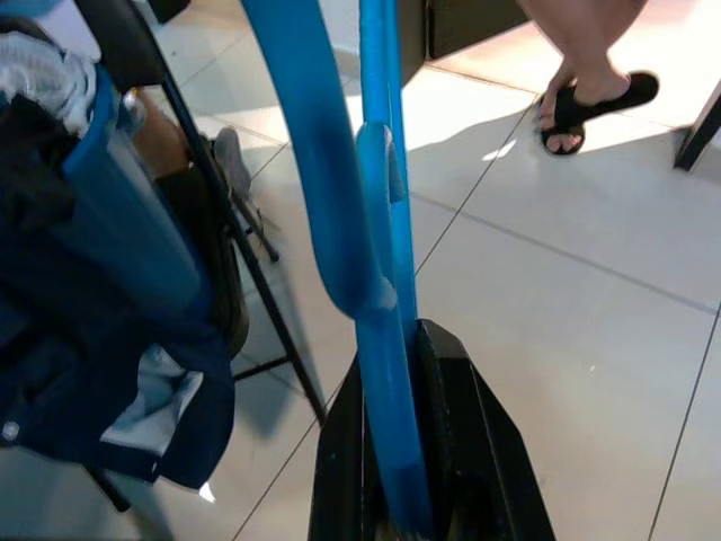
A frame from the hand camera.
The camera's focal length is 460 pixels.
Operator: For this image, determine the depth of the spot at column 26, row 351. Give it in millimeters.
Robot: About 314 mm.
Operator: For this image, determine the depth of the spot at column 568, row 98. Give it in millimeters.
Robot: About 1092 mm.
Operator: For this image, determine the depth of the spot at column 51, row 202. Give it in millimeters.
Robot: About 295 mm.
Operator: For this image, determine the depth of the spot at column 24, row 198. Give it in millimeters.
Robot: About 293 mm.
